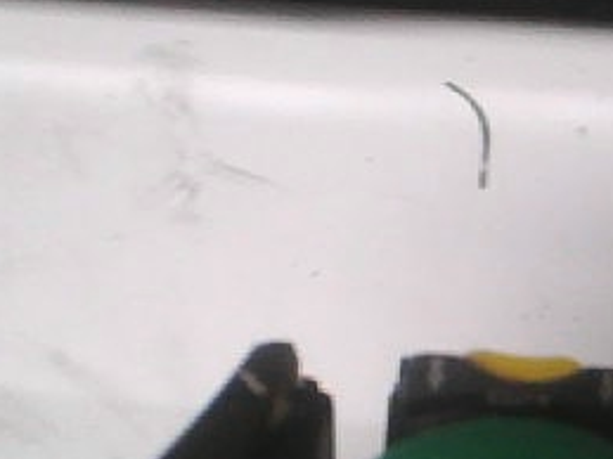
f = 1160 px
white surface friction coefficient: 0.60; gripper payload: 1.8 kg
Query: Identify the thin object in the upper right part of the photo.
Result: It is a thin, curved, dark grey object that looks like a small needle or a short piece of wire.
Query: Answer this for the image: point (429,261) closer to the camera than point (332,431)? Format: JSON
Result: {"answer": false}
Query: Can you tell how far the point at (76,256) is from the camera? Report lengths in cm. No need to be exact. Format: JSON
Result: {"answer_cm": 29}
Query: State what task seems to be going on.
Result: Possibly reaching to pick something up
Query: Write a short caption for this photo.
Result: Gripper's view of a smudged white surface
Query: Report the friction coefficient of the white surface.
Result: 0.60
